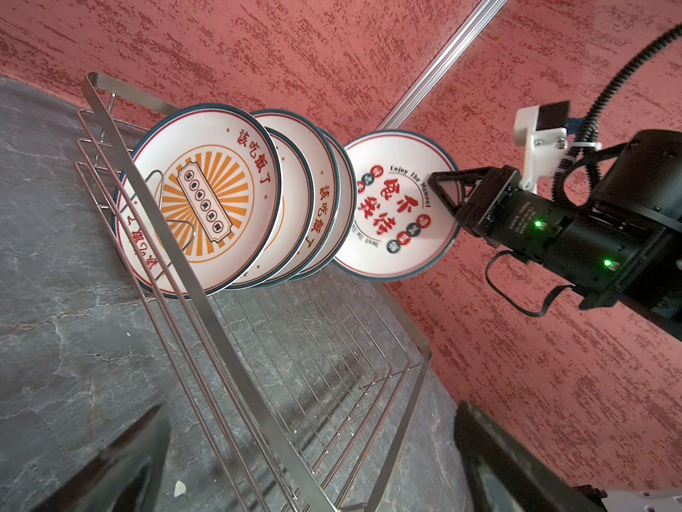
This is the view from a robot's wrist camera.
The estimated depth of the surface at (8, 109) from the camera is 11.1 in.
The real-world distance between the surface at (102, 237) and the surface at (8, 109) is approximately 7.2 in.
Relative to the camera, the surface at (489, 312) sits at a depth of 28.3 in.
In camera coordinates, the surface at (102, 237) has a depth of 10.7 in.
